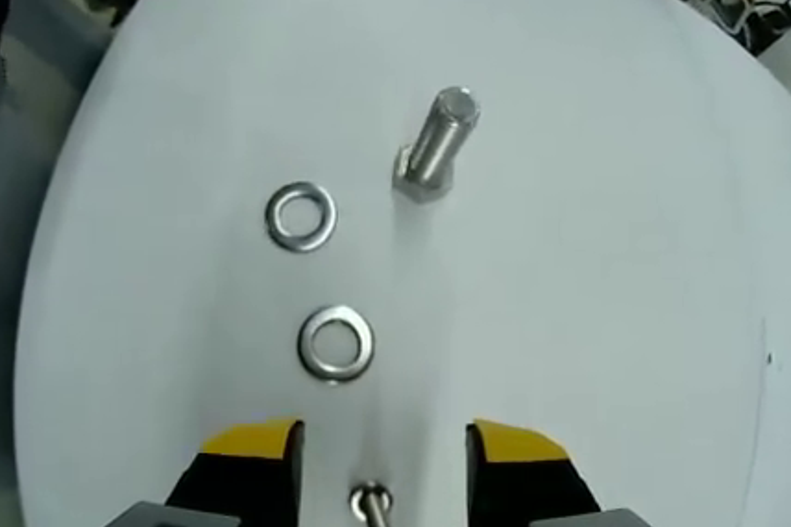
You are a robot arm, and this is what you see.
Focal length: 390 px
Looking at the picture, what's the actual width of the shiny bare-metal washer at (340, 315)?
Width-wise, the shiny bare-metal washer at (340, 315) comes in at 3.4 cm.
Find the depth of the shiny bare-metal washer at (340, 315).
The camera depth at the shiny bare-metal washer at (340, 315) is 18.2 cm.
